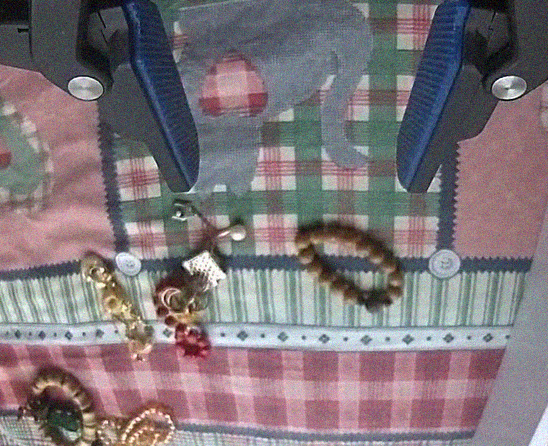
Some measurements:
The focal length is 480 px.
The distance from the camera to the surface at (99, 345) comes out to 40.0 cm.
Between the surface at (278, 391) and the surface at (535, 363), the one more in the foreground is the surface at (535, 363).
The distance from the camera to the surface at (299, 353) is 37.2 cm.
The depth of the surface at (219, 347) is 38.3 cm.
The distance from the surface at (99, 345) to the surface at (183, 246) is 13.2 cm.
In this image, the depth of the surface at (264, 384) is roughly 38.6 cm.
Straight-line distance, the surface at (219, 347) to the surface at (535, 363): 24.5 cm.
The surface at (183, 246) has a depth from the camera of 35.9 cm.
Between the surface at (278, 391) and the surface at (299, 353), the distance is 4.3 cm.
